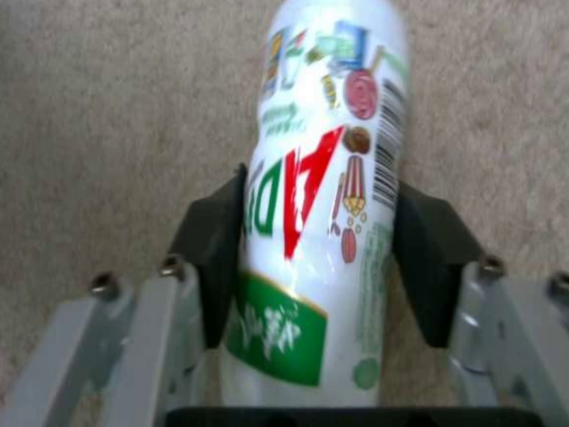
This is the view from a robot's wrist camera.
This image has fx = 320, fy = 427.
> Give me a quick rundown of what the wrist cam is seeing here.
A white cylindrical container with colorful printed graphics, a barcode and a green label patch sits between two dark gripper fingers on grey linkages. The surface behind it is a plain, speckled brownish-grey, and the image is somewhat blurry.
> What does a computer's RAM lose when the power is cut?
The data stored in it
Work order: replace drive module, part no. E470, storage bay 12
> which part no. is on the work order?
E470
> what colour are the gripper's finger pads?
Black
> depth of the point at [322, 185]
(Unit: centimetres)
about 9.8 cm
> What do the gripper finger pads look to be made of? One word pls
Rubber
